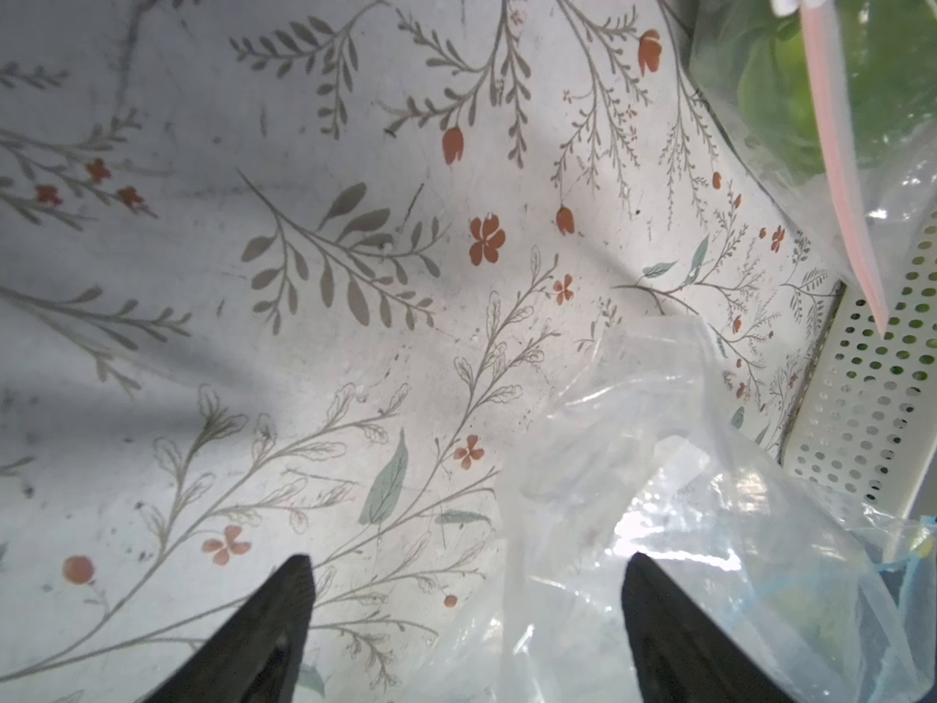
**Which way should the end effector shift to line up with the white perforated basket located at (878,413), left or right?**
Right

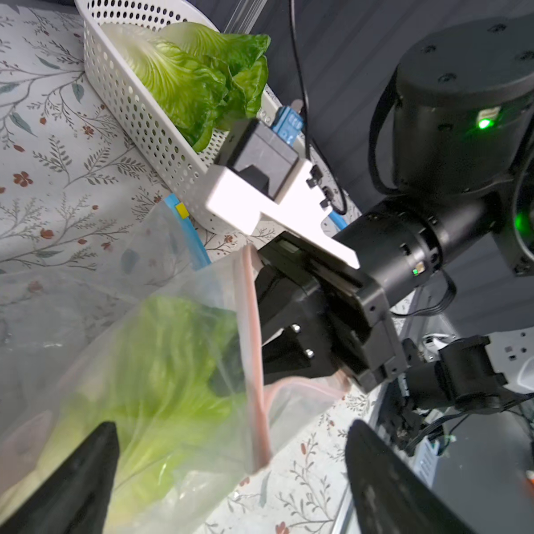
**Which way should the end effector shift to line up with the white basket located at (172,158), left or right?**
Left

